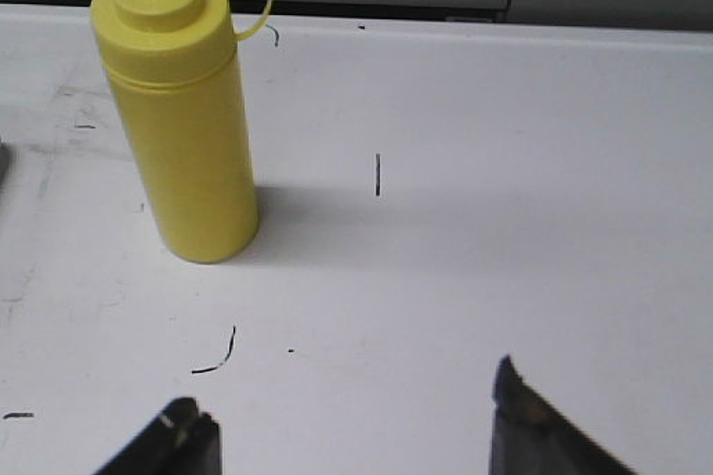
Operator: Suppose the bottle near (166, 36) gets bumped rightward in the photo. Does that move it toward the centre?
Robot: yes
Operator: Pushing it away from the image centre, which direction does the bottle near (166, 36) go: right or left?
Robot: left
